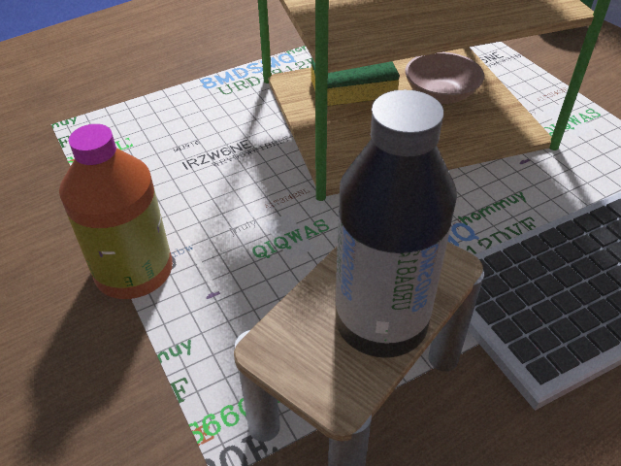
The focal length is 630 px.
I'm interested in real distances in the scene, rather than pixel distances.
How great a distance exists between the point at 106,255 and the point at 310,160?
0.756 ft

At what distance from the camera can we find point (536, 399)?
1.445 feet

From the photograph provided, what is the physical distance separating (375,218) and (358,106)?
16.59 inches

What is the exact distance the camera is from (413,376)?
46.7 centimetres

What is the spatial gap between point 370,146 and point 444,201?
0.04m

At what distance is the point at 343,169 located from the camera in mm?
614

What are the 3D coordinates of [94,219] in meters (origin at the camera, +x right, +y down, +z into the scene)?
(-0.155, -0.009, 0.450)

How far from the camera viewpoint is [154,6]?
2.839 ft

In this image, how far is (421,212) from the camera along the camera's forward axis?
11.11 inches

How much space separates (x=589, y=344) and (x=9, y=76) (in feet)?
2.25

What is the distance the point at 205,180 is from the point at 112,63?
256mm

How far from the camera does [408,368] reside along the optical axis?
357mm

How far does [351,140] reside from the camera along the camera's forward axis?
2.116 feet

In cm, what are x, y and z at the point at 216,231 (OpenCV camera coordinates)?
(-8.5, -0.1, 57.0)

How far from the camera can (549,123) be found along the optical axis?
2.209 ft

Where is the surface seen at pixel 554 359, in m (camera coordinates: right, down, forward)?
(0.174, 0.090, 0.457)

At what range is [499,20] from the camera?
1.770 ft
